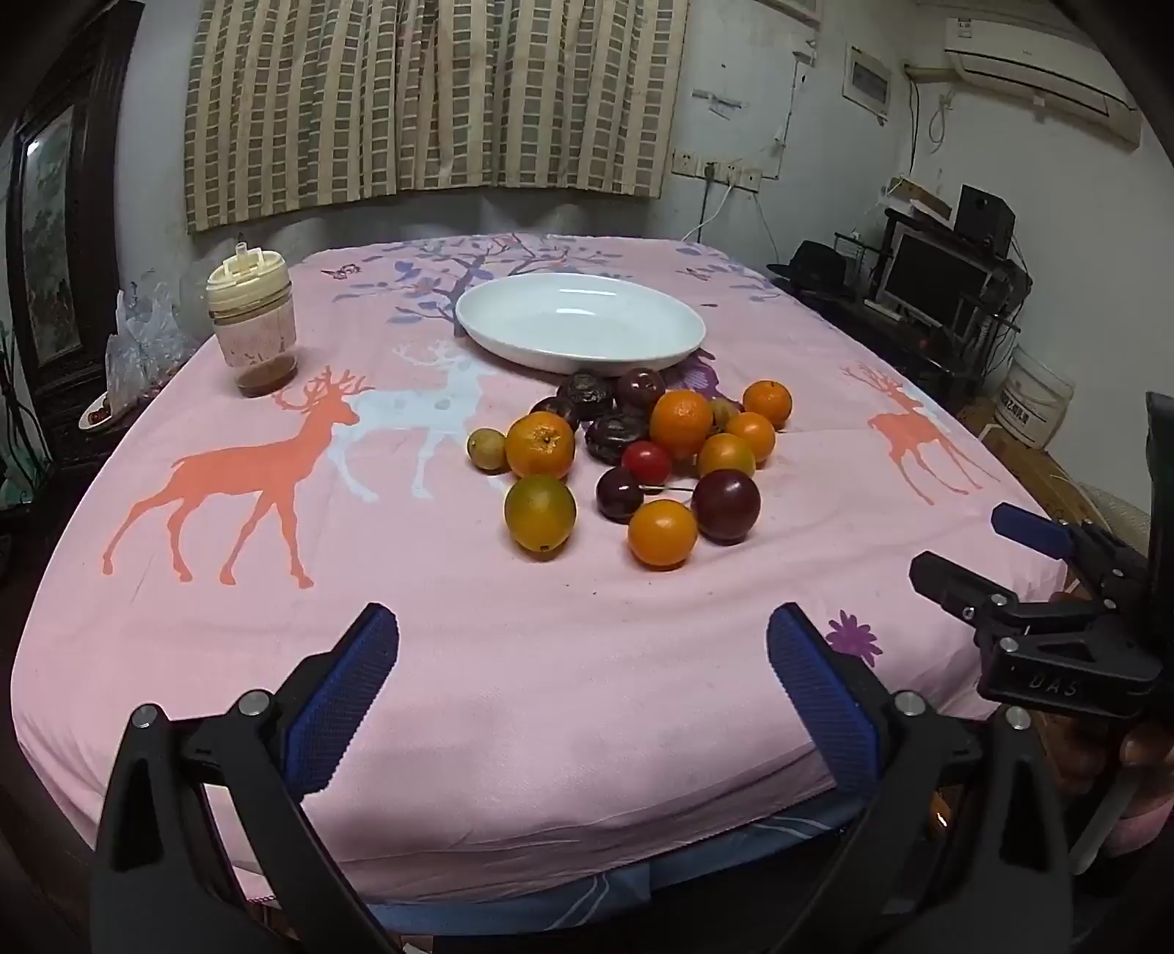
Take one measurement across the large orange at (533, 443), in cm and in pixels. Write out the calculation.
True span ≈ 4.1 cm
Opposite edges: (505, 443), (574, 445)
Apparent span = sqrt((574 - 505)^2 + (445 - 443)^2) = 69 px
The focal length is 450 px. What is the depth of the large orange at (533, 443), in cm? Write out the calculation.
Distance = focal length * true span / apparent span = 450 * 4.1 / 69 = 26.7 cm
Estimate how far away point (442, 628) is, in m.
0.194
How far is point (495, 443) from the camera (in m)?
0.276
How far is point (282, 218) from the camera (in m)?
0.951
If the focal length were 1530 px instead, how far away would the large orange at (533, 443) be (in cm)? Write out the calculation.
Distance = focal length * true span / apparent span = 1530 * 4.1 / 69 = 90.9 cm
